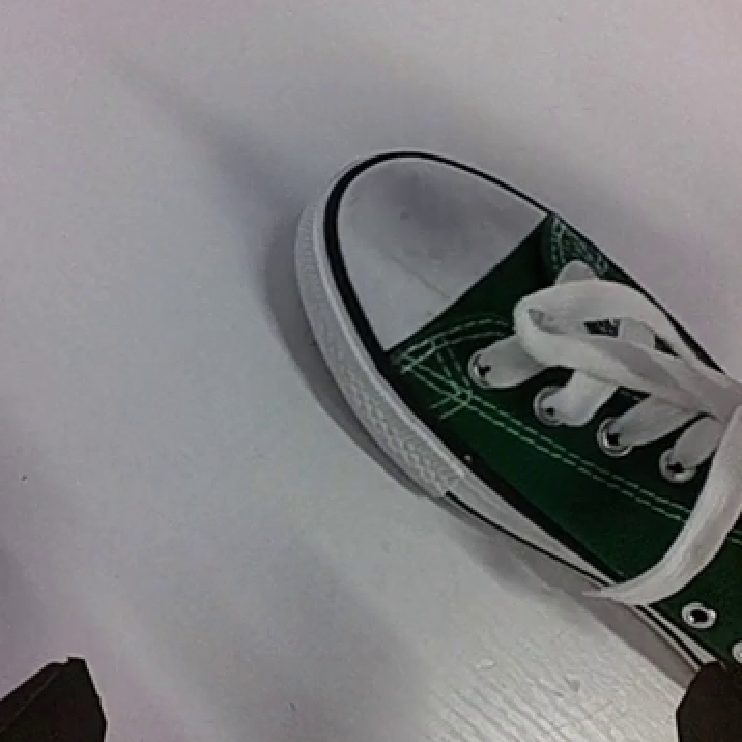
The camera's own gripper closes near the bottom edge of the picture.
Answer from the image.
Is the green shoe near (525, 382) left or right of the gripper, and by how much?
Roughly 3.1cm to the right for the green shoe near (525, 382).
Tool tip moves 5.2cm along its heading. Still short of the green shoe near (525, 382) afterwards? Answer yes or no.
Yes
